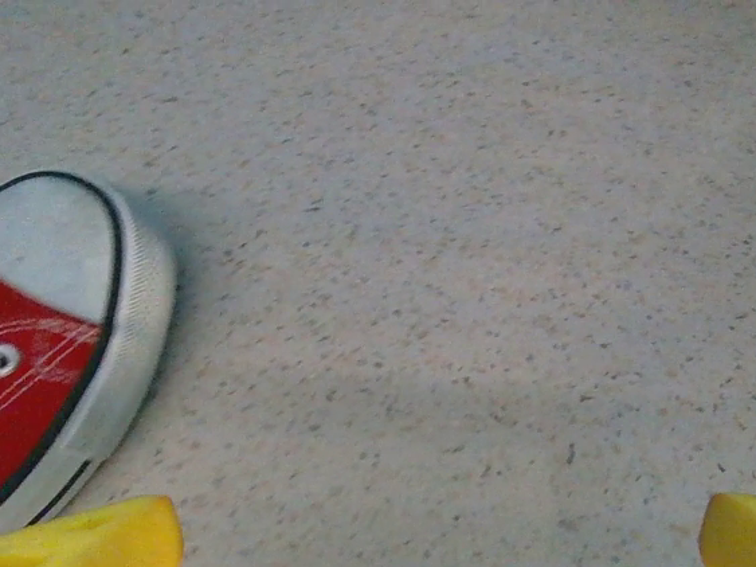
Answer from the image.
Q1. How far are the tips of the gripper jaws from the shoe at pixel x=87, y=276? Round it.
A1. 0.14 meters

